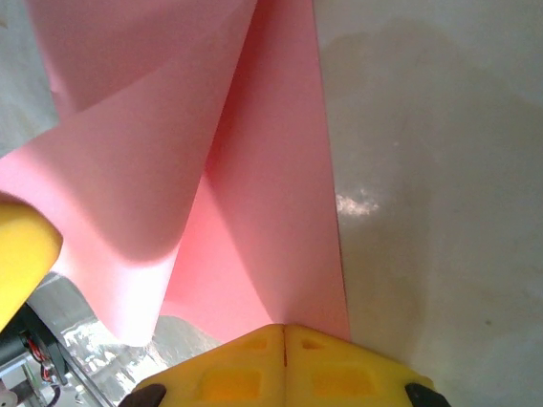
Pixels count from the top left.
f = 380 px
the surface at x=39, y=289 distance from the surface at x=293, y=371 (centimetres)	34.2
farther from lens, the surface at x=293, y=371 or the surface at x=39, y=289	surface at x=39, y=289
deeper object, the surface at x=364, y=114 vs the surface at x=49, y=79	surface at x=49, y=79
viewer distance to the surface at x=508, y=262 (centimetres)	5.0
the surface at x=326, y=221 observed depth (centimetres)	7.0
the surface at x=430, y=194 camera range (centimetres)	5.4
